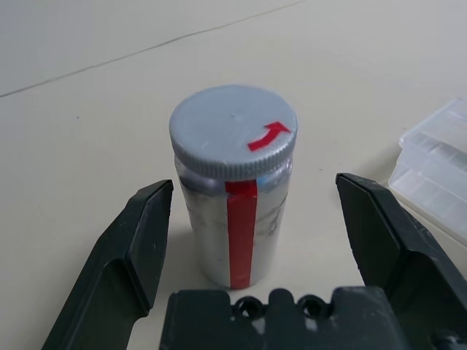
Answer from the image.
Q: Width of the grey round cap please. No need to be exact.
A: It's about 0.04 meters across.
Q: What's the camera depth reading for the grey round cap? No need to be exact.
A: That's 0.10 meters.
